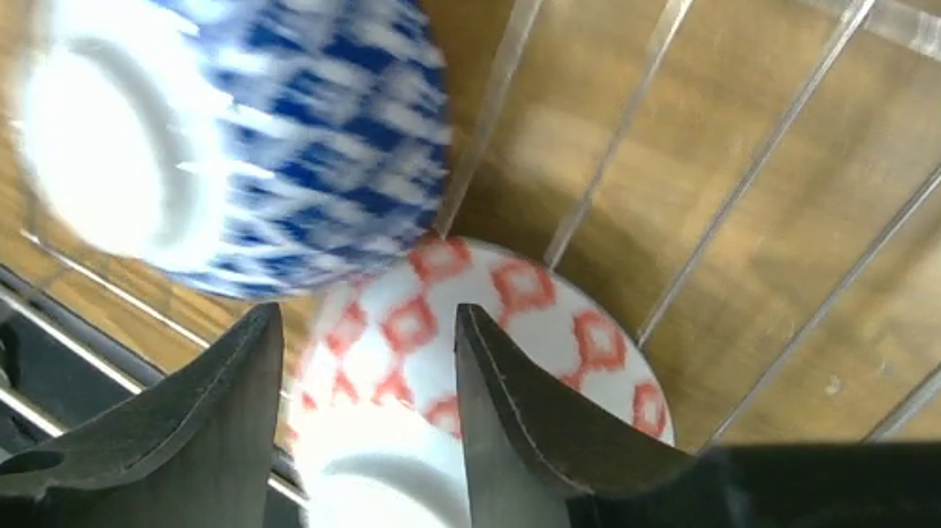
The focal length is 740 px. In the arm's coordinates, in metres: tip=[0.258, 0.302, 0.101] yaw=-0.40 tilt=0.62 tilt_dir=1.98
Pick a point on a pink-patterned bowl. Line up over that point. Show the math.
Pink-patterned bowl: pixel (374, 413)
Where the gripper would land: (510, 174)
Gap right in the image: about -0.007 m
Gap up in the image: about -0.039 m
Image right, in the arm's axes = (cos(yaw), sin(yaw)) = (cos(-0.40), sin(-0.40)) = (0.921, -0.389)
Image up, in the arm's axes = (-sin(yaw), cos(yaw)) = (0.389, 0.921)
Move = gap right * image right + gap up * image up = -0.007 * (0.921, -0.389) + (-0.039) * (0.389, 0.921) = (-0.022, -0.033) m
Target = tip + move = (0.258, 0.302) + (-0.022, -0.033) = (0.236, 0.269) m
Length of the move = sqrt((-0.022)^2 + (-0.033)^2) = 0.040 m
Lined up before the move (within 0.02 m)? 0.040 >= 0.02, so no
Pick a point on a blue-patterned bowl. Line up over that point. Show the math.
Blue-patterned bowl: pixel (231, 106)
Where the gripper would land: (510, 174)
Gap right in the image: about -0.033 m
Gap up in the image: about 0.038 m
Image right, in the arm's axes = (cos(yaw), sin(yaw)) = (cos(-0.40), sin(-0.40)) = (0.921, -0.389)
Image up, in the arm's axes = (-sin(yaw), cos(yaw)) = (0.389, 0.921)
Move = gap right * image right + gap up * image up = -0.033 * (0.921, -0.389) + 0.038 * (0.389, 0.921) = (-0.016, 0.048) m
Target = tip + move = (0.258, 0.302) + (-0.016, 0.048) = (0.242, 0.350) m
Length of the move = sqrt((-0.016)^2 + 0.048^2) = 0.051 m
Lined up before the move (within 0.02 m)? 0.051 >= 0.02, so no
